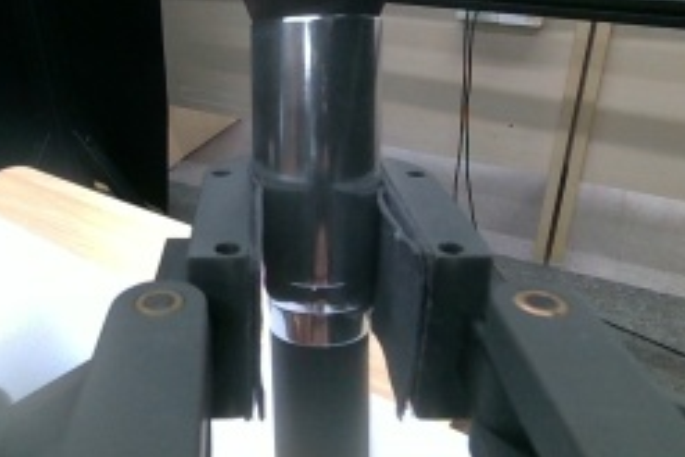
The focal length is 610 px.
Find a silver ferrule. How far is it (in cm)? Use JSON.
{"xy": [314, 54], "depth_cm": 8.9}
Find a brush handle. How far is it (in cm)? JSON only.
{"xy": [320, 372], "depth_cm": 9.9}
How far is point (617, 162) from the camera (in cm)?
127.2
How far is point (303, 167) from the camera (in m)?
0.09
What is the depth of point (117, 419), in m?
0.05
